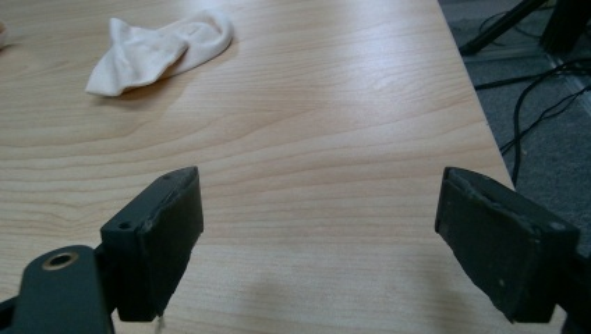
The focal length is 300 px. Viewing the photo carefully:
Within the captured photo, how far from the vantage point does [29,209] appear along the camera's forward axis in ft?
0.550

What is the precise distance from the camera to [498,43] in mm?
1187

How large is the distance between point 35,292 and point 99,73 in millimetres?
218

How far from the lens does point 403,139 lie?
0.495 feet

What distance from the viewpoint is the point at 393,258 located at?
0.115m

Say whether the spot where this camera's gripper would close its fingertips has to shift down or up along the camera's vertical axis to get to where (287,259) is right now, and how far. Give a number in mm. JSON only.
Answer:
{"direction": "down", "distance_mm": 29}

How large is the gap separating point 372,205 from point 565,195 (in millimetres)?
929

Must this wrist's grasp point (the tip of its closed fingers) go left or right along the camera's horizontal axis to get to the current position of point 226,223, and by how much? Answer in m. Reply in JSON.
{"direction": "left", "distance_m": 0.040}

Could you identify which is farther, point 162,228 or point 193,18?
point 193,18

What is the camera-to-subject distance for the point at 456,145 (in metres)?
0.143

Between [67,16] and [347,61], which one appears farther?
[67,16]

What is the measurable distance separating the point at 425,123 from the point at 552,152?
38.24 inches

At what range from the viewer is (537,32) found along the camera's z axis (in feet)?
3.881

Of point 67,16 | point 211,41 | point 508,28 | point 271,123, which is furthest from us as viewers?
point 508,28

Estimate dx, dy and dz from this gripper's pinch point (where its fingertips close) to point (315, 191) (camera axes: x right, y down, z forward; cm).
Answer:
(0.1, 0.3, 2.8)

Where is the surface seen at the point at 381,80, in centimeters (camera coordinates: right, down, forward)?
(5.3, -5.3, 18.3)

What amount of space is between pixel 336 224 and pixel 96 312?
94 millimetres

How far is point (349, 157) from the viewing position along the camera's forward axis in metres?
0.150

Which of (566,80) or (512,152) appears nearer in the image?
(512,152)

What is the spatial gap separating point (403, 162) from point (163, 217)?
10.9 cm

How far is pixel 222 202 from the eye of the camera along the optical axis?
147mm

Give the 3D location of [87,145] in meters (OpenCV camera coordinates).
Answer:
(-0.136, -0.015, 0.197)

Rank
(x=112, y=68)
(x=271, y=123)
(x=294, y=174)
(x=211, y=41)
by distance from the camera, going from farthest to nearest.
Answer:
(x=211, y=41), (x=112, y=68), (x=271, y=123), (x=294, y=174)

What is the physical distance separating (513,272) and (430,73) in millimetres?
142

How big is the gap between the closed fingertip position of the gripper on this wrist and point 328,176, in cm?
3.4

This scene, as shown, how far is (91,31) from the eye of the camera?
329mm

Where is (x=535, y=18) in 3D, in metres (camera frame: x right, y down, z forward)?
(0.997, -0.616, 1.239)
